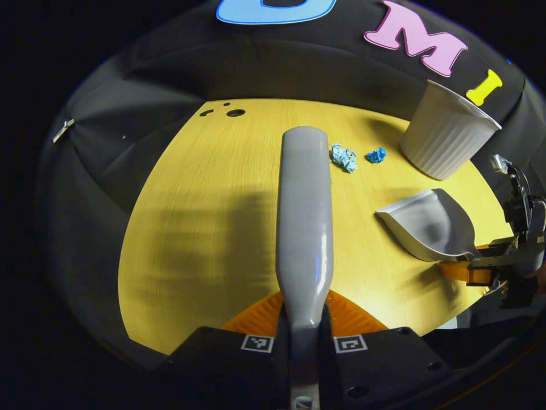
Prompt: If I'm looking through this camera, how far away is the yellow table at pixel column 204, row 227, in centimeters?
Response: 25.9 cm

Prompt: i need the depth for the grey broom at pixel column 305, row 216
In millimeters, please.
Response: 109 mm

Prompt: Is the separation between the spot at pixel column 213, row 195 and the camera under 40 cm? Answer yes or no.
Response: yes

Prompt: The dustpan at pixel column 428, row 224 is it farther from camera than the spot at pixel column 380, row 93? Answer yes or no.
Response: no

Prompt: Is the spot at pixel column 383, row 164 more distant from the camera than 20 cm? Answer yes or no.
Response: yes

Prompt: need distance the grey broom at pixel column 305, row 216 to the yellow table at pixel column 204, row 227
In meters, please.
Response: 0.196 m

